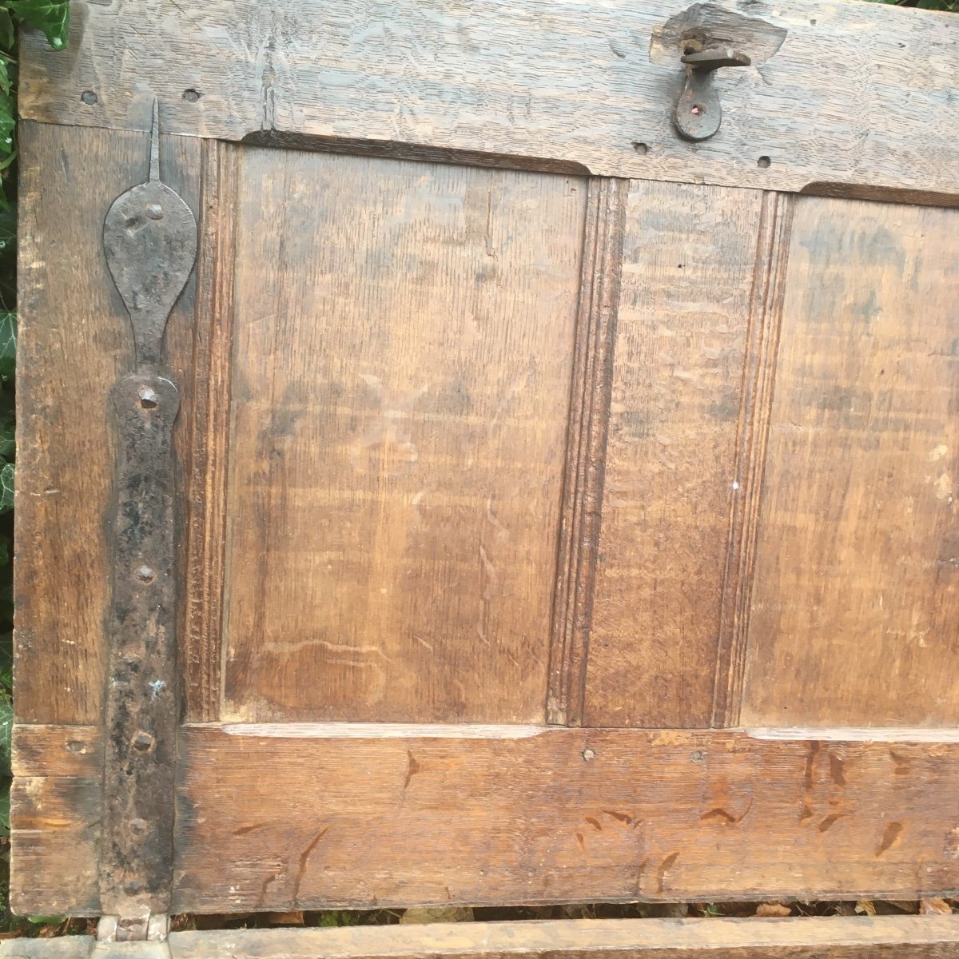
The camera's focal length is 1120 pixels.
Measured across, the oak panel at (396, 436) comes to 183 millimeters.
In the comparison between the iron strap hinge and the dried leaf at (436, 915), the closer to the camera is the iron strap hinge.
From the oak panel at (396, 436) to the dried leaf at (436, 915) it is 305 millimeters.
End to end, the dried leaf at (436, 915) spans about 45 millimeters.
